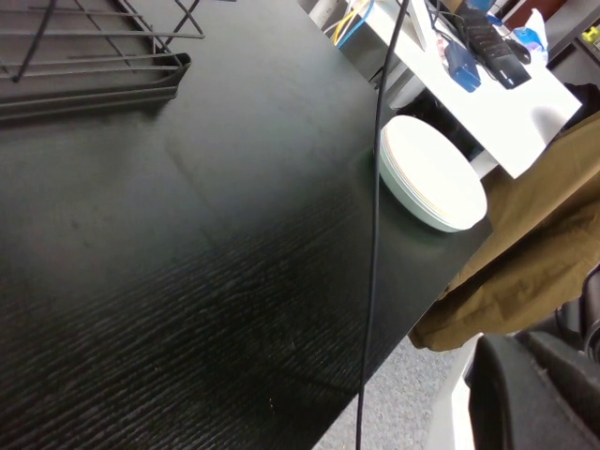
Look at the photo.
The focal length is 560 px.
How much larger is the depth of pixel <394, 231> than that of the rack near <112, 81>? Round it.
The camera's distance to pixel <394, 231> is greater than its distance to the rack near <112, 81> by 17 centimeters.
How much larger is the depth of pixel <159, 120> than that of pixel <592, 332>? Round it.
The camera's distance to pixel <159, 120> is greater than its distance to pixel <592, 332> by 10 centimeters.
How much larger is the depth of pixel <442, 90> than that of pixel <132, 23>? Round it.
The camera's distance to pixel <442, 90> is greater than its distance to pixel <132, 23> by 55 centimeters.
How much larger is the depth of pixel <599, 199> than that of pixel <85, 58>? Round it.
The camera's distance to pixel <599, 199> is greater than its distance to pixel <85, 58> by 81 centimeters.
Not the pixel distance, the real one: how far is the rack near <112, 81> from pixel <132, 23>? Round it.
The segment joining the rack near <112, 81> and pixel <132, 23> has a length of 12 centimeters.
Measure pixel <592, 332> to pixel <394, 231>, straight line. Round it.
Pixel <592, 332> and pixel <394, 231> sit about 29 centimeters from each other.
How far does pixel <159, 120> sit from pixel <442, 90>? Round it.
From pixel <442, 90> to pixel <159, 120> it is 78 centimeters.
